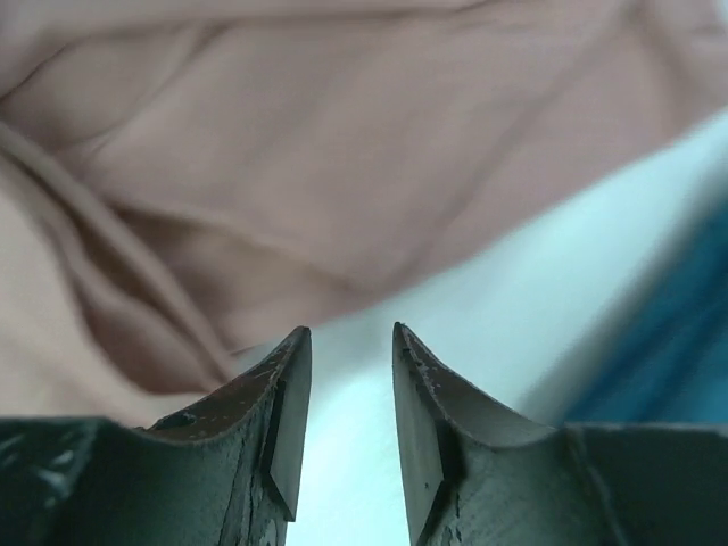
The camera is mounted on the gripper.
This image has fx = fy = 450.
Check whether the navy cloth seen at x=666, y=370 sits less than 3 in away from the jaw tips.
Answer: no
